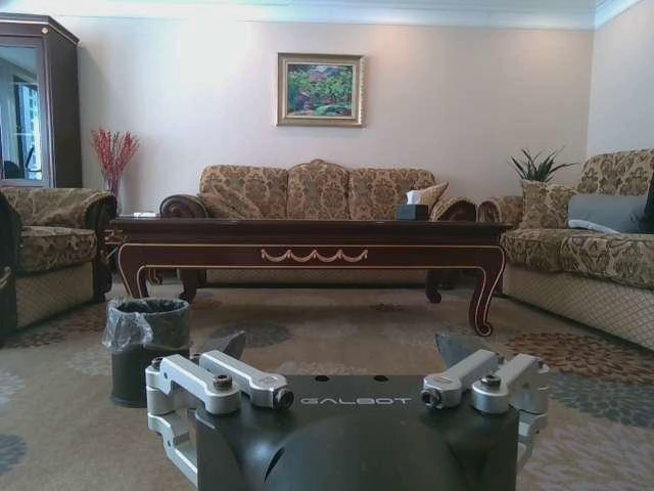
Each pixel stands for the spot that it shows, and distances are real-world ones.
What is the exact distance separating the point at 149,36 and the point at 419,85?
2479 mm

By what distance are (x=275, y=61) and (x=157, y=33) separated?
42.27 inches

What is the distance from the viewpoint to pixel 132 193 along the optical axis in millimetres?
3659

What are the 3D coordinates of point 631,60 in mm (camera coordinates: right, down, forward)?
(2595, -1568, 3338)

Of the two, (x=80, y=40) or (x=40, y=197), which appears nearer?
(x=40, y=197)

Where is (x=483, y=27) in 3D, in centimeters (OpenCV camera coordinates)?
(150.1, -204.5, 368.0)

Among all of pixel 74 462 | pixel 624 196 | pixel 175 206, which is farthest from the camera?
pixel 175 206

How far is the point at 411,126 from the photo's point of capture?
3.71 metres

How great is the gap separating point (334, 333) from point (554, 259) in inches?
45.31

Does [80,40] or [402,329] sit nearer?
[402,329]

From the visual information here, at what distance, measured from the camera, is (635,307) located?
154.7 centimetres

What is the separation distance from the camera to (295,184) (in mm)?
3436

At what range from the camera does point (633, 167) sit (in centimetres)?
229.9

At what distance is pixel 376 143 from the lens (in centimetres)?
372.0

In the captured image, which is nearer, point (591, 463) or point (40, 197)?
point (591, 463)

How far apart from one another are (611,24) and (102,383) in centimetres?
468.3

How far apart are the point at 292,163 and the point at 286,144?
0.18 meters

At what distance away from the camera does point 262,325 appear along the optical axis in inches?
75.13

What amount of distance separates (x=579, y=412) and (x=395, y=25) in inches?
140.75

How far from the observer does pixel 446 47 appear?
3.68 m

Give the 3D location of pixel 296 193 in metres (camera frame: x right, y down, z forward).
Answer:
(-0.214, -0.459, 3.419)

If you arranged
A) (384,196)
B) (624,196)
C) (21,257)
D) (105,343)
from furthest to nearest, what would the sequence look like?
1. (384,196)
2. (624,196)
3. (21,257)
4. (105,343)

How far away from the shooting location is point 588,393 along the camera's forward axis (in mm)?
1203
